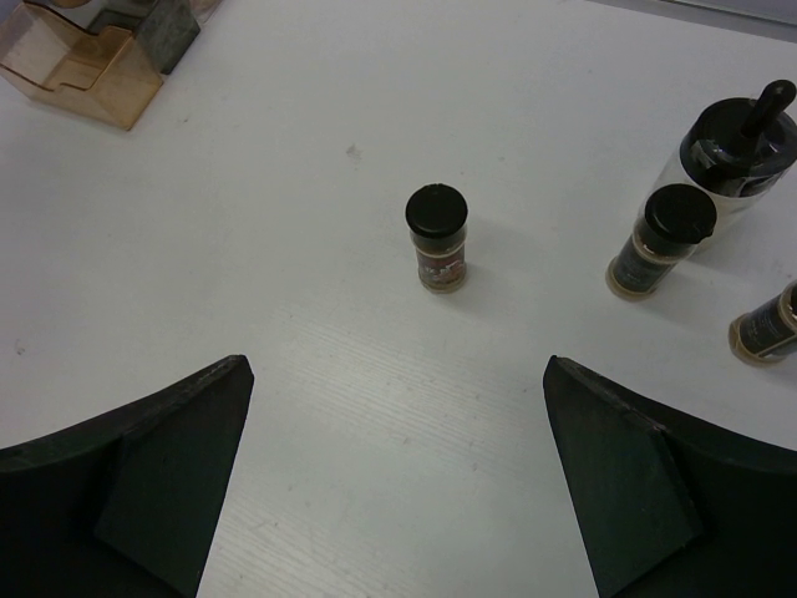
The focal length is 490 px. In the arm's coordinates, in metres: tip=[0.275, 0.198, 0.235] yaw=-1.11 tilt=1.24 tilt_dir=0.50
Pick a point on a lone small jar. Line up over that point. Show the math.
Lone small jar: pixel (437, 237)
Where the gripper would land: (438, 442)
Offset right in the image ≈ 0.010 m
Offset up in the image ≈ 0.118 m
Image right, in the arm's axes = (cos(yaw), sin(yaw)) = (cos(-1.11), sin(-1.11)) = (0.445, -0.896)
Image up, in the arm's axes = (-sin(yaw), cos(yaw)) = (0.896, 0.445)
Move = offset right × image right + offset up × image up = 0.010 × (0.445, -0.896) + 0.118 × (0.896, 0.445) = (0.110, 0.044) m
Target = tip + move = (0.275, 0.198) + (0.110, 0.044) = (0.385, 0.242) m
Length of the move = √(0.110² + 0.044²) = 0.118 m
Lined up before moving (within 0.02 m)? 0.118 ≥ 0.02, so no
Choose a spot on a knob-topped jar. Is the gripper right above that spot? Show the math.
Knob-topped jar: pixel (737, 143)
Where the gripper would land: (438, 442)
Offset right in the image ≈ 0.196 m
Offset up in the image ≈ 0.162 m
Image right, in the arm's axes = (cos(yaw), sin(yaw)) = (cos(-1.11), sin(-1.11)) = (0.445, -0.896)
Image up, in the arm's axes = (-sin(yaw), cos(yaw)) = (0.896, 0.445)
Move = offset right × image right + offset up × image up = 0.196 × (0.445, -0.896) + 0.162 × (0.896, 0.445) = (0.232, -0.104) m
Target = tip + move = (0.275, 0.198) + (0.232, -0.104) = (0.507, 0.094) m
Length of the move = √(0.232² + (-0.104)²) = 0.254 m
Lined up (within 0.02 m)? 0.254 ≥ 0.02, so no
